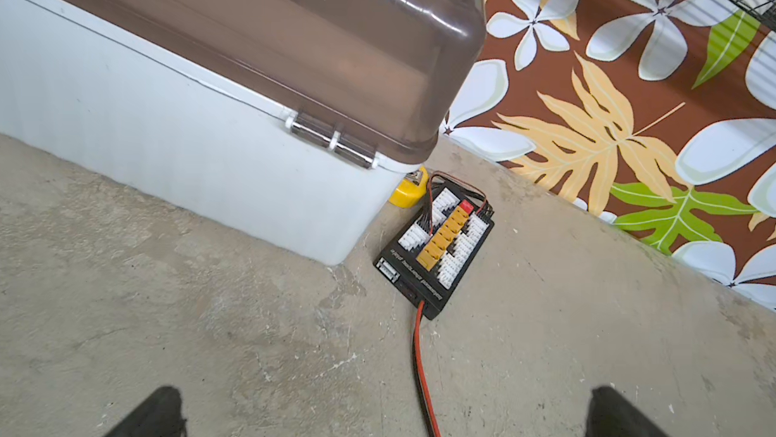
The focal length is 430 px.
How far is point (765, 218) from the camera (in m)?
0.577
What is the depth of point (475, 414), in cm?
32.2
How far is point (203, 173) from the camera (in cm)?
28.5
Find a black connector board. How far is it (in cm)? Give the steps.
Location: (423, 262)
Edges: (412, 219), (467, 269)
Apparent span = √((467 − 412)² + (269 − 219)²) = 74 px
Actual span ≈ 6.6 cm
Depth = focal length × actual span / apparent span = 430 × 6.6 / 74 = 38.4 cm
